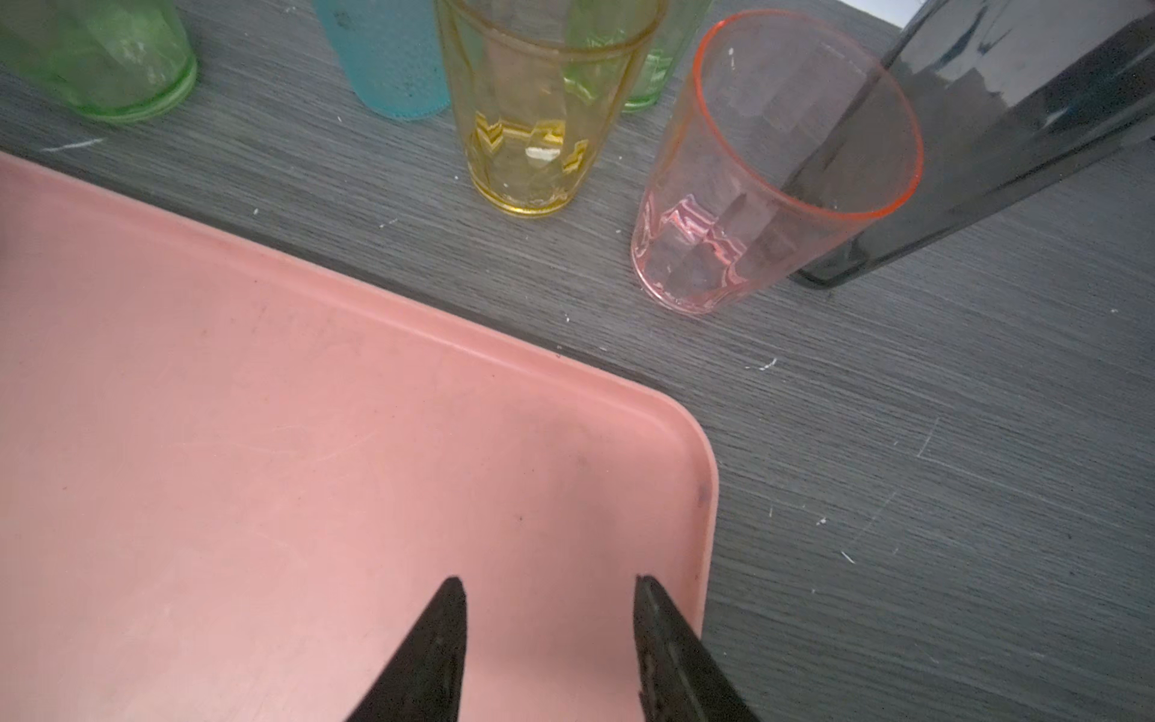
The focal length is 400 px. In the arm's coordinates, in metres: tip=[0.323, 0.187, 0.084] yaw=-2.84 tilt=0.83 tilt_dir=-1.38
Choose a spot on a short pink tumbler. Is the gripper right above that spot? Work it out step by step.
Short pink tumbler: at (784, 68)
Spot straight below the gripper: (530, 565)
Gap right in the image ≈ 0.092 m
Gap up in the image ≈ 0.169 m
Image right, in the arm's axes = (cos(yaw), sin(yaw)) = (cos(-2.84), sin(-2.84)) = (-0.955, -0.297)
Image up, in the arm's axes = (-sin(yaw), cos(yaw)) = (0.297, -0.955)
Move = gap right × image right + gap up × image up = 0.092 × (-0.955, -0.297) + 0.169 × (0.297, -0.955) = (-0.038, -0.189) m
Target = tip + move = (0.323, 0.187) + (-0.038, -0.189) = (0.285, -0.002) m
Length of the move = √((-0.038)² + (-0.189)²) = 0.193 m
Lined up (within 0.02 m)? 0.193 ≥ 0.02, so no
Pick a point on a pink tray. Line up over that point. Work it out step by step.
Pink tray: at (278, 447)
Spot straight below the gripper: (530, 565)
Gap right in the image ≈ -0.099 m
Gap up in the image ≈ 0.041 m
Image right, in the arm's axes = (cos(yaw), sin(yaw)) = (cos(-2.84), sin(-2.84)) = (-0.955, -0.297)
Image up, in the arm's axes = (-sin(yaw), cos(yaw)) = (0.297, -0.955)
Move = gap right × image right + gap up × image up = -0.099 × (-0.955, -0.297) + 0.041 × (0.297, -0.955) = (0.107, -0.010) m
Target = tip + move = (0.323, 0.187) + (0.107, -0.010) = (0.430, 0.177) m
Length of the move = √(0.107² + (-0.010)²) = 0.107 m
Already lined up (within 0.02 m)? 0.107 ≥ 0.02, so no
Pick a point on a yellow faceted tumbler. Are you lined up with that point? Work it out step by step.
Yellow faceted tumbler: at (543, 61)
Spot straight below the gripper: (530, 565)
Gap right in the image ≈ -0.003 m
Gap up in the image ≈ 0.142 m
Image right, in the arm's axes = (cos(yaw), sin(yaw)) = (cos(-2.84), sin(-2.84)) = (-0.955, -0.297)
Image up, in the arm's axes = (-sin(yaw), cos(yaw)) = (0.297, -0.955)
Move = gap right × image right + gap up × image up = -0.003 × (-0.955, -0.297) + 0.142 × (0.297, -0.955) = (0.045, -0.135) m
Target = tip + move = (0.323, 0.187) + (0.045, -0.135) = (0.368, 0.052) m
Length of the move = √(0.045² + (-0.135)²) = 0.142 m
Lined up (within 0.02 m)? 0.142 ≥ 0.02, so no
